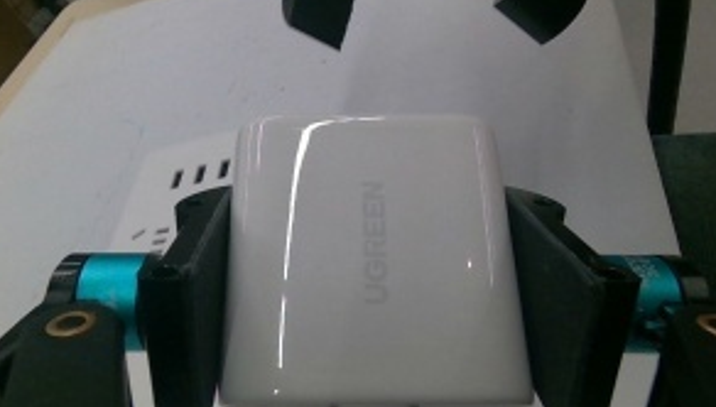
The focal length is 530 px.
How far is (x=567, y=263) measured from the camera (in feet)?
0.256

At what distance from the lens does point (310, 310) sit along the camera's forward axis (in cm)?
8.6

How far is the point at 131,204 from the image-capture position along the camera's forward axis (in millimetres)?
275

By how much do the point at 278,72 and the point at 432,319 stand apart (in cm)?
31.7

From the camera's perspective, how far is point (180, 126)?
1.212 ft

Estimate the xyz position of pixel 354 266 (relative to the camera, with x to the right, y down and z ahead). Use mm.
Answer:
(-1, 11, 89)

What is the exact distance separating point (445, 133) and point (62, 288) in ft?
0.232

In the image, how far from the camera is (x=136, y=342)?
77 mm

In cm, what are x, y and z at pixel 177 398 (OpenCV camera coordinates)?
(-2.7, 2.9, 7.5)

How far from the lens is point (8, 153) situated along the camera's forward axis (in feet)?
1.405

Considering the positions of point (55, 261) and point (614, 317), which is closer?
point (614, 317)

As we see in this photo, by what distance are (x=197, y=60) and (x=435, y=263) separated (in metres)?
0.388

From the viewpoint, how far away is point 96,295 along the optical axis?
0.252 feet

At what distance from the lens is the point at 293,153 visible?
0.099m

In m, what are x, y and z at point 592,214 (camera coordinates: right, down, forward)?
(0.094, 0.005, 0.223)

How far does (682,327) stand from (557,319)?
0.61 inches

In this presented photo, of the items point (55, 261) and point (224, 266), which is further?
point (55, 261)

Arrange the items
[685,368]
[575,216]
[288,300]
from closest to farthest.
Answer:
1. [685,368]
2. [288,300]
3. [575,216]

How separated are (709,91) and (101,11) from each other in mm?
1203

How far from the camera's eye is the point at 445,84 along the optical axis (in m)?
0.307

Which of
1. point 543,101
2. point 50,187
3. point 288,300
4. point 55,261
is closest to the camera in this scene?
point 288,300

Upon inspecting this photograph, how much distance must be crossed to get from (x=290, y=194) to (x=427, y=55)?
257mm

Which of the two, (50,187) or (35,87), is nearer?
(50,187)
